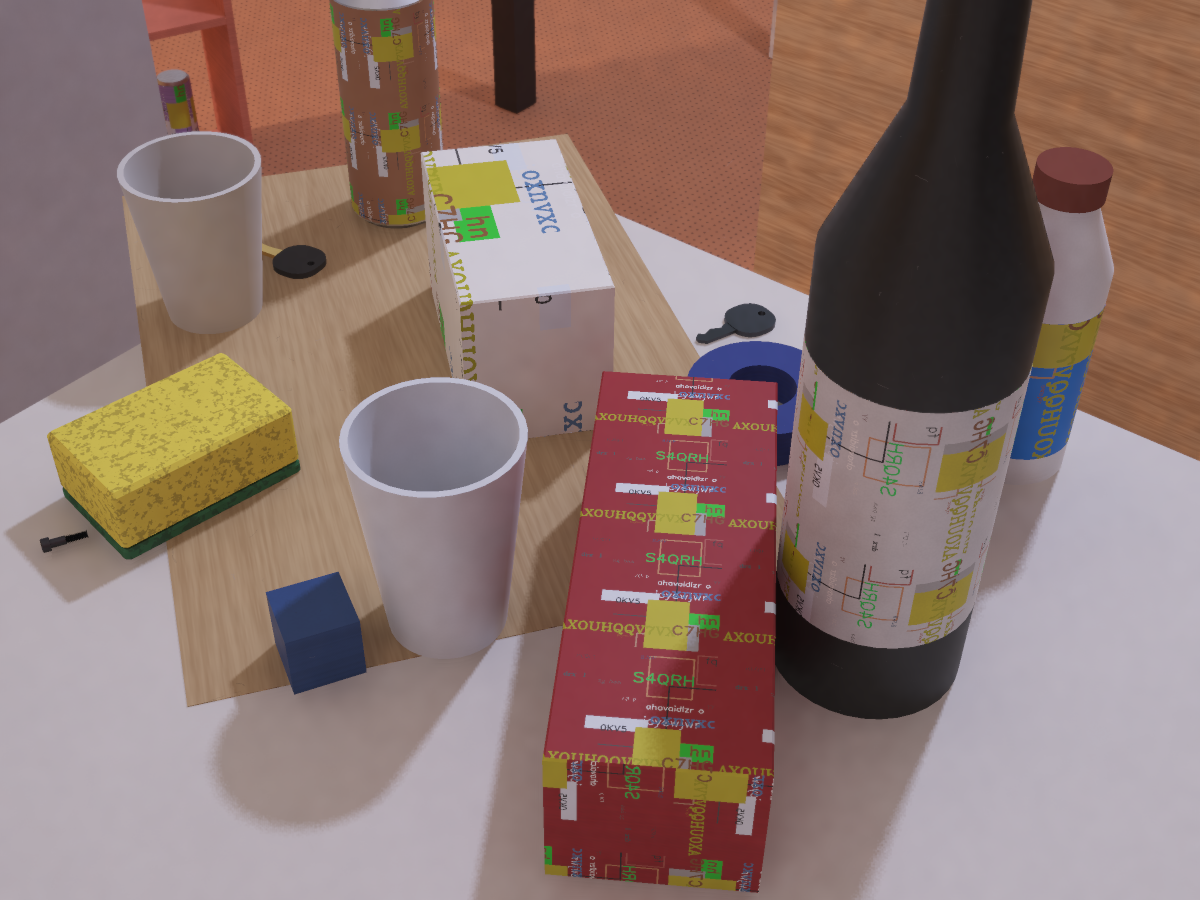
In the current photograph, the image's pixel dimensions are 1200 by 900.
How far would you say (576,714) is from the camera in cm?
49.7

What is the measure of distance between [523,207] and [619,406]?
0.136 metres

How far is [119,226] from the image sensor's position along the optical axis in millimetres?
1133

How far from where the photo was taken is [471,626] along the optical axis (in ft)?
1.930

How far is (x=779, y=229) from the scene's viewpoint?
1258 mm

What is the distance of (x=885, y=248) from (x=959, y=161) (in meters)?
0.034

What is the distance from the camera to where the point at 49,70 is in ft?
3.379

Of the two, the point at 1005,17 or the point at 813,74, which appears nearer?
the point at 1005,17

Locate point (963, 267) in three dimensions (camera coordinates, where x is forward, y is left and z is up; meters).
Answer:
(0.454, -0.109, 0.055)

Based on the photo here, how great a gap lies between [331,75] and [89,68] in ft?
5.557

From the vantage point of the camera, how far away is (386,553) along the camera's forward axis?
1.840 ft

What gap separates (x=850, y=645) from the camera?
1.823 feet

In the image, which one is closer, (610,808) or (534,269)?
(610,808)

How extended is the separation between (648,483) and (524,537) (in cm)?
8.9

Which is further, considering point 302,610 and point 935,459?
point 302,610

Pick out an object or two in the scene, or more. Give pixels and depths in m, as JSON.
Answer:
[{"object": "key", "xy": [296, 260], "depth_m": 0.810}]

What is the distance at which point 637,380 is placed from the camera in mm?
634

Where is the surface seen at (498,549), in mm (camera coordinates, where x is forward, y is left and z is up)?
(567, 38, -37)
